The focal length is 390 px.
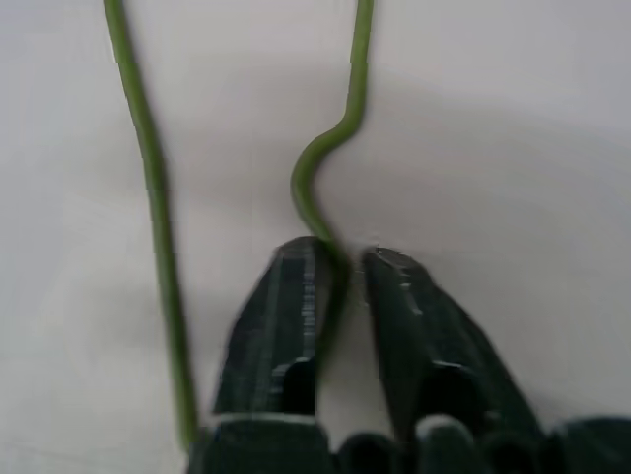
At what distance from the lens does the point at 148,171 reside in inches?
4.28

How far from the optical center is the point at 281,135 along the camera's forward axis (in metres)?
0.111

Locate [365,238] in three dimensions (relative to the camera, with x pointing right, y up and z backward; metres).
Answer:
(0.015, -0.001, -0.106)

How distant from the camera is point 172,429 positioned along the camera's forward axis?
0.332 ft

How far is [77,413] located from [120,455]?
0.052 ft

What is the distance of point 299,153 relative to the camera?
110 mm

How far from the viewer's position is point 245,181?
109mm

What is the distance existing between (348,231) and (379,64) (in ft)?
0.169

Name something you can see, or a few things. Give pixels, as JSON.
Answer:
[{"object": "wire hanger", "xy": [149, 168]}]

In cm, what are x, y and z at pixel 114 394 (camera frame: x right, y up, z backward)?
(-5.2, -4.2, -10.2)

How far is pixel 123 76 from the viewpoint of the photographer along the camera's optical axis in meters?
0.112

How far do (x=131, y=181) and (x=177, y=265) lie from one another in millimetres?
27

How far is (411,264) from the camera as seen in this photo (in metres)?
0.082

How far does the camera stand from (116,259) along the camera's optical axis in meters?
0.106

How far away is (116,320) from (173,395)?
0.025 meters
